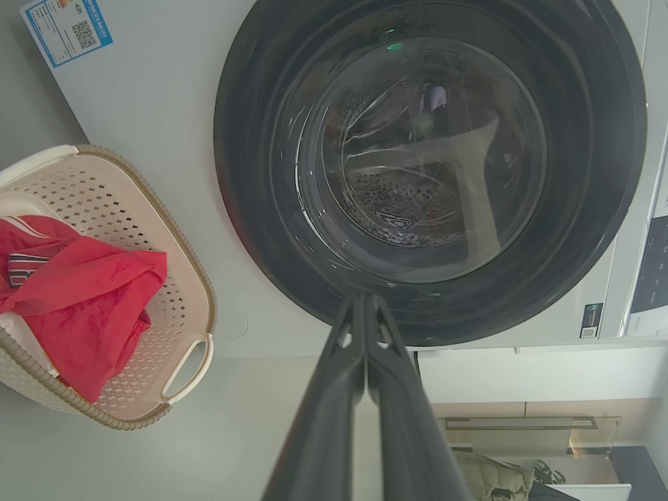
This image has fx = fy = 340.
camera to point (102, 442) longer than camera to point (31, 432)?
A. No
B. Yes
B
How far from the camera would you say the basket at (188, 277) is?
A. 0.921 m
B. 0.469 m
B
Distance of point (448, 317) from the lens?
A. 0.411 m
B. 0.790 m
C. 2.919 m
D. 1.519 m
A
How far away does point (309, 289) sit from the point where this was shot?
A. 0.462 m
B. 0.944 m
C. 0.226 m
A
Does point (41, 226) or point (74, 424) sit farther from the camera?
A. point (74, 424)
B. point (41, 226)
A
